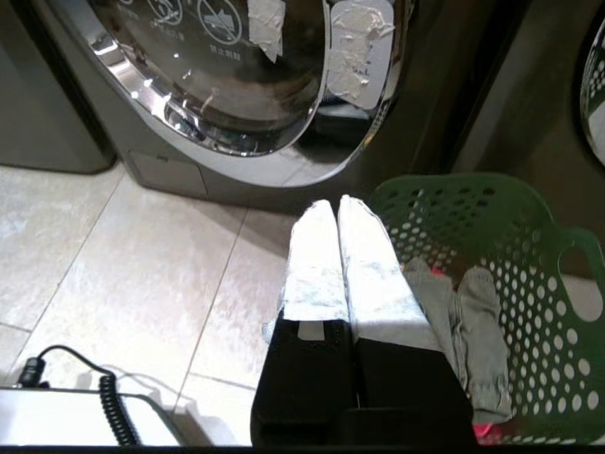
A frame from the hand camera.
Query: I'd like the distance from the camera to the spot at pixel (572,371). No need to be exact.
Result: Approx. 546 mm.
Query: Is the spot at pixel (3,271) more distant from the camera than 510 mm? Write 1 for yes and 0 for no.
Result: 1
Query: Measure how far the spot at pixel (487,86) and the spot at pixel (496,94) are from each other. No need to be exact.
Result: Approx. 18 mm.
Query: Find the distance between the spot at pixel (487,86) and the camera. No need to be exact.
Result: Approx. 601 mm.
